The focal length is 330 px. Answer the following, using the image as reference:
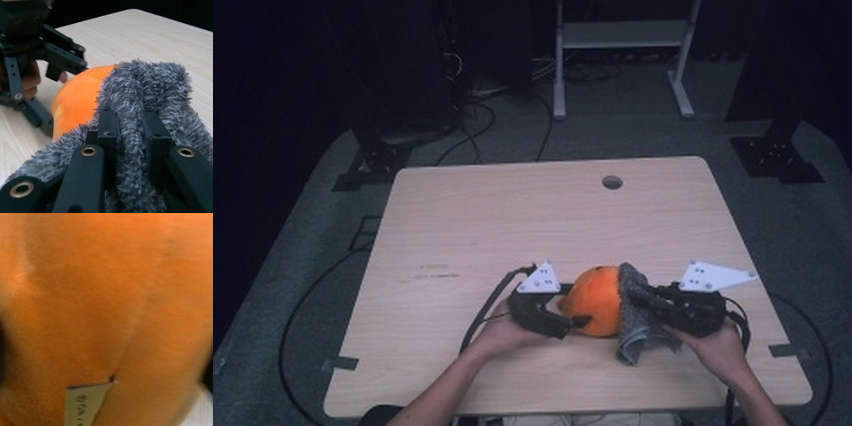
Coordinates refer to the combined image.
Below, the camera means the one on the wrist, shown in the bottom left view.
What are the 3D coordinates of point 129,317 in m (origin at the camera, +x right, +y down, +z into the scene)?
(0.005, 0.000, 0.072)

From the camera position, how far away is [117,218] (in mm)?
66

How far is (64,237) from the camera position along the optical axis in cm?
6.8

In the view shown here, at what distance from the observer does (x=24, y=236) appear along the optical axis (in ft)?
0.236

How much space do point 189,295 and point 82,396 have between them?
0.112 feet

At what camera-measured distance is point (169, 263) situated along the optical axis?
0.231 ft

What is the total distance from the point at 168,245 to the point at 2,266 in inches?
1.48

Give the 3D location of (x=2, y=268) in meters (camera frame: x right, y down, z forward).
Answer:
(-0.024, -0.012, 0.074)

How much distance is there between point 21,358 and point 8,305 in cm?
1.4

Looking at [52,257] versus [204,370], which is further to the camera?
[204,370]

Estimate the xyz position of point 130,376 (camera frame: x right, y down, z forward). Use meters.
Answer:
(0.005, 0.013, 0.079)

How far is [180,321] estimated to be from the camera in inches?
3.00

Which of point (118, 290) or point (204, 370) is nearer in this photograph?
point (118, 290)

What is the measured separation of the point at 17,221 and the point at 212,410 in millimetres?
137

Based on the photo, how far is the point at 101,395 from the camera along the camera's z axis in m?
0.080

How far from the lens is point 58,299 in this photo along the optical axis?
0.072 metres

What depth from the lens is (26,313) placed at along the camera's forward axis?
0.074m

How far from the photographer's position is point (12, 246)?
73mm

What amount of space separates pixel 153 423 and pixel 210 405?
8.9cm
